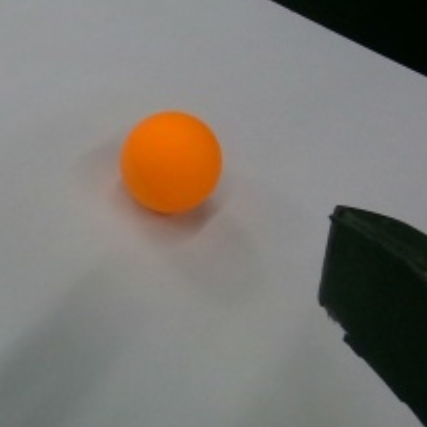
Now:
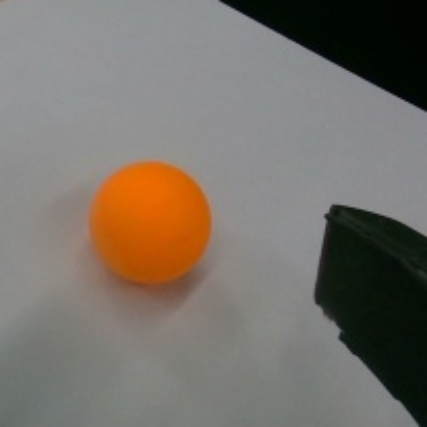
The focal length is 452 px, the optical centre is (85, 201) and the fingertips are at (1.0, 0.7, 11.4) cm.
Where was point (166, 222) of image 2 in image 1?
[186, 159]
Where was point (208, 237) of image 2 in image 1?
[220, 173]
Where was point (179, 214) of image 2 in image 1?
[195, 155]
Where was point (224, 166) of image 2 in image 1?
[235, 123]
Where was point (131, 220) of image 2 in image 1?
[156, 159]
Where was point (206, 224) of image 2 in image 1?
[218, 163]
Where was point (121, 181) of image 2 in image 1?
[147, 128]
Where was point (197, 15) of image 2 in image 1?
out of view
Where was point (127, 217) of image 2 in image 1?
[153, 156]
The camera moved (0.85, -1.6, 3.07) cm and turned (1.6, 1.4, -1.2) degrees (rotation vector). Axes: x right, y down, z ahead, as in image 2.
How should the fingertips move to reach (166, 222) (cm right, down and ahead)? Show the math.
In image 1: (186, 159)
Lens distortion: small
Corrected for the turn = (186, 159) rotated by (-1.6, -1.4, 1.2) degrees = (175, 174)
Parallax in y = 174 − 222 = -48 px
Pixels from centre = 174 − 201 = -27 px
Depth = (focal length × move down − pixels from centre × move ahead) ÷ parallax = (452 × (-1.6) − (-27) × 3.07) ÷ (-48) = (-723.2 − (-82.89)) ÷ (-48) = -640.31 ÷ (-48) = 13.3 cm
Right of the camera = (x − centre x) × depth ÷ focal length = (166 − 85) × 13.3 ÷ 452 = 2.4 cm
Down from the camera = (y − centre y) × depth ÷ focal length = (222 − 201) × 13.3 ÷ 452 = 0.6 cm
From the fingertips = (right, down, depth) − fingertips = (2.4, 0.6, 13.3) − (1.0, 0.7, 11.4) = (1.4, -0.1, 1.9) cm
Between the fingers? no
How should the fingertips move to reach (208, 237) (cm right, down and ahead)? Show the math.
In image 1: (220, 173)
Lens distortion: small
Corrected for the turn = (220, 173) rotated by (-1.6, -1.4, 1.2) degrees = (208, 188)
Parallax in y = 188 − 237 = -49 px
Pixels from centre = 188 − 201 = -13 px
Depth = (focal length × move down − pixels from centre × move ahead) ÷ parallax = (452 × (-1.6) − (-13) × 3.07) ÷ (-49) = (-723.2 − (-39.91)) ÷ (-49) = -683.29 ÷ (-49) = 13.9 cm
Right of the camera = (x − centre x) × depth ÷ focal length = (208 − 85) × 13.9 ÷ 452 = 3.8 cm
Down from the camera = (y − centre y) × depth ÷ focal length = (237 − 201) × 13.9 ÷ 452 = 1.1 cm
From the fingertips = (right, down, depth) − fingertips = (3.8, 1.1, 13.9) − (1.0, 0.7, 11.4) = (2.8, 0.4, 2.5) cm
Between the fingers? no
